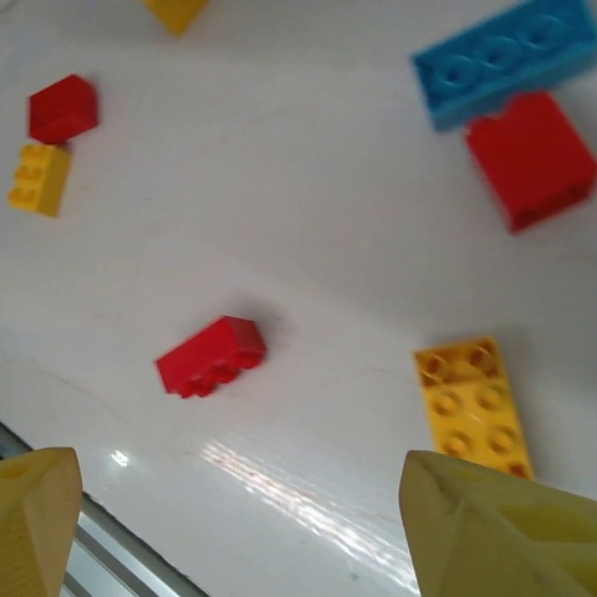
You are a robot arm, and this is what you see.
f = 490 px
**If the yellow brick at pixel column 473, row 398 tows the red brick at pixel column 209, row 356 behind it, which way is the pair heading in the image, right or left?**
right

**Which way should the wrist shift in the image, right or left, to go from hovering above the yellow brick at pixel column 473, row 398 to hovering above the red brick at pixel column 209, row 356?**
left

